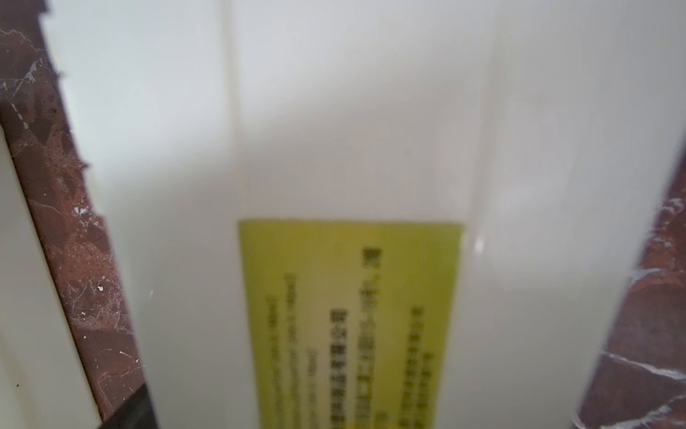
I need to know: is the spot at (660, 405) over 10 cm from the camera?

yes

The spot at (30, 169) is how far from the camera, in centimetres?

It's roughly 27.7 cm from the lens.

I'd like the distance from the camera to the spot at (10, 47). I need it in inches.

I'd estimate 9.9 in.

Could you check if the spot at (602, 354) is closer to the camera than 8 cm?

no

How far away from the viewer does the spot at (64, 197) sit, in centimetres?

Estimated at 27.3 cm.

